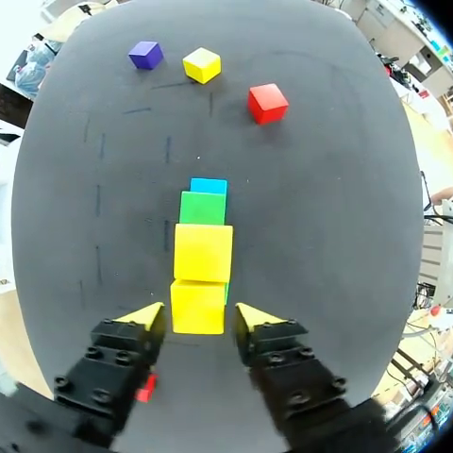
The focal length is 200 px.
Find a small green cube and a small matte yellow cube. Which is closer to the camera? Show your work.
Small green cube: pixel (201, 208), depth: about 13.2 cm
Small matte yellow cube: pixel (203, 245), depth: about 10.3 cm
Depths: 10.3 < 13.2
Answer: small matte yellow cube
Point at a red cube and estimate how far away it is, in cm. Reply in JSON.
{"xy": [268, 104], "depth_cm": 15.1}
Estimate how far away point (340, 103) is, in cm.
16.7
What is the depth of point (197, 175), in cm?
19.1
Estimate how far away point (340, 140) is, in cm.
17.0
